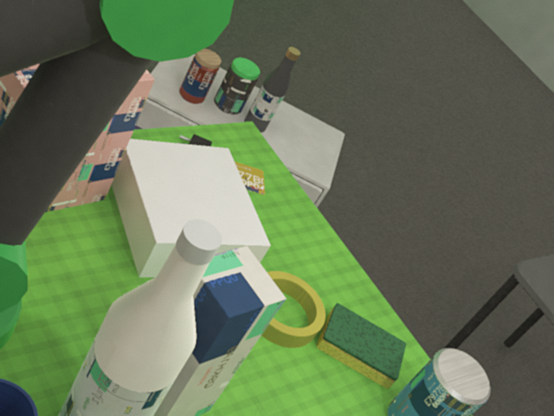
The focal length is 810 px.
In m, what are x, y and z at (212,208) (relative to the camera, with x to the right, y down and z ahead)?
(-0.079, 0.001, 0.987)

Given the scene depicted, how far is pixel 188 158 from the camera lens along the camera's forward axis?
40.77 inches

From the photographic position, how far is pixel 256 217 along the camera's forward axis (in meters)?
1.011

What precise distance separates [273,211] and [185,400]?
0.408 metres

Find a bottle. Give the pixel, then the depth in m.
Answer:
(145, 335), 0.622 m

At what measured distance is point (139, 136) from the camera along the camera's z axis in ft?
3.699

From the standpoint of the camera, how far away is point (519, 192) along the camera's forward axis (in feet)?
11.001

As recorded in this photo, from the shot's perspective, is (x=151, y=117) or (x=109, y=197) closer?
(x=109, y=197)

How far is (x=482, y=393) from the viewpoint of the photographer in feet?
2.920

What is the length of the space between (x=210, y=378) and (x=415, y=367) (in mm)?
359

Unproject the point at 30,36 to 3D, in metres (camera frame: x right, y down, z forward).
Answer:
(-0.168, -0.116, 0.549)

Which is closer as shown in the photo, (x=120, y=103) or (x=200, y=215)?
(x=120, y=103)

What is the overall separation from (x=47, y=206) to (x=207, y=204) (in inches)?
12.28

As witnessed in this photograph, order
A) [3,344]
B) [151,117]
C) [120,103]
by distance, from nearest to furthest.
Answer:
1. [120,103]
2. [3,344]
3. [151,117]

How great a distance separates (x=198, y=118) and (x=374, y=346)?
3.495 feet

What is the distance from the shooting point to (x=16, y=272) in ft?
2.322

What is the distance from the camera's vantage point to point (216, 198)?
1.004 m

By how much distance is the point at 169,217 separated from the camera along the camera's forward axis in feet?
3.090
